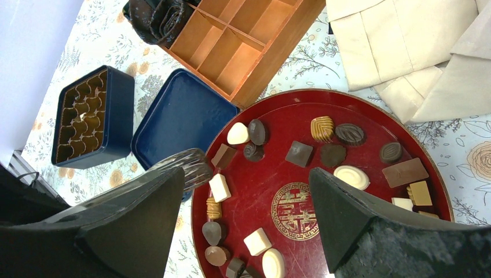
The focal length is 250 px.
To hold on to the chocolate near (x=350, y=134) with a single half-width crop, which side should I cut away, left or right?
1) right
2) left
2

Turning the camera which way, left or right, would fail to move the chocolate near (x=350, y=134) toward the centre of the frame?
1) right
2) left
2

